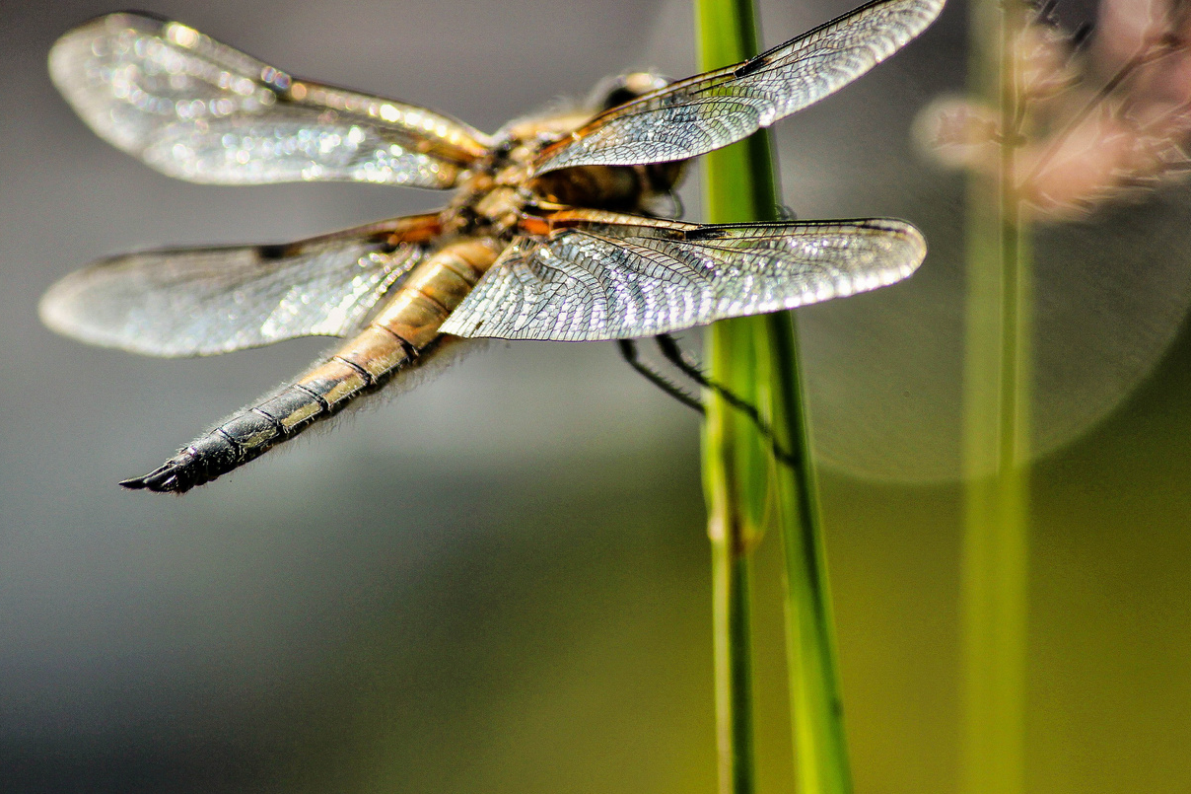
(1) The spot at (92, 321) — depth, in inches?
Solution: That's 3.5in.
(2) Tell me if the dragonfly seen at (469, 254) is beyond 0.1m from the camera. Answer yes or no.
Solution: no
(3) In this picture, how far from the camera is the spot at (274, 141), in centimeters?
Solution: Estimated at 9.4cm.
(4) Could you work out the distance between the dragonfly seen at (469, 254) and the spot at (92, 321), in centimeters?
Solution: My estimate is 3.3cm.
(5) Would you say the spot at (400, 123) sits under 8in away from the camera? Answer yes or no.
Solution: yes
